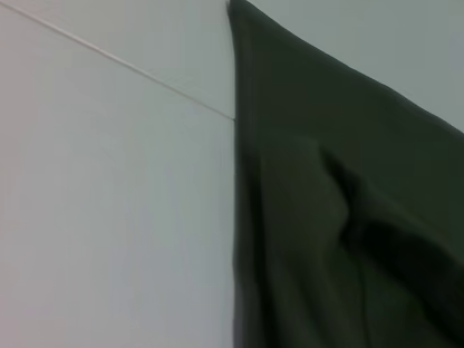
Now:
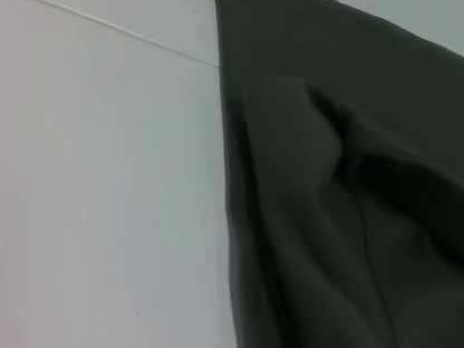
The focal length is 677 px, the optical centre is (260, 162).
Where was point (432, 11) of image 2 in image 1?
[436, 85]
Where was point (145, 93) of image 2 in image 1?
[164, 138]
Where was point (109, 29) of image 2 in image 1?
[135, 73]
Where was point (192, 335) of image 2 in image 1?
out of view
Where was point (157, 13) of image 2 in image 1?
[181, 62]
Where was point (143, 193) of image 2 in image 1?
[155, 237]
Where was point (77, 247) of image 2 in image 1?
[89, 285]
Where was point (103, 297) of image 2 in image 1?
[110, 338]
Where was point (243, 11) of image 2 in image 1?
[261, 68]
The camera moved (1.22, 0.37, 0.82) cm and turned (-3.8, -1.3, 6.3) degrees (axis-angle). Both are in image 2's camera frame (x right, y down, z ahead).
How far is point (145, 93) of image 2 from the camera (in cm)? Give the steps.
In image 1: (164, 138)
Lens distortion: small
With the camera's turn undone = (164, 138) rotated by (3.8, 1.3, -6.3) degrees = (175, 103)
Disparity in x = 175 − 145 = 30 px
Pixels from centre = 175 − 260 = -85 px
Depth = (focal length × move right − pixels from centre × move ahead) / disparity = (677 × 1.22 − (-85) × 0.82) / 30 = (825.94 − (-69.7)) / 30 = 895.64 / 30 = 29.9 cm
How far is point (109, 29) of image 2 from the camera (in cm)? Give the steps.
In image 1: (135, 73)
Lens distortion: small
With the camera's turn undone = (135, 73) rotated by (3.8, 1.3, -6.3) degrees = (138, 41)
Disparity in x = 138 − 109 = 29 px
Pixels from centre = 138 − 260 = -122 px
Depth = (focal length × move right − pixels from centre × move ahead) / disparity = (677 × 1.22 − (-122) × 0.82) / 29 = (825.94 − (-100.04)) / 29 = 925.98 / 29 = 31.9 cm
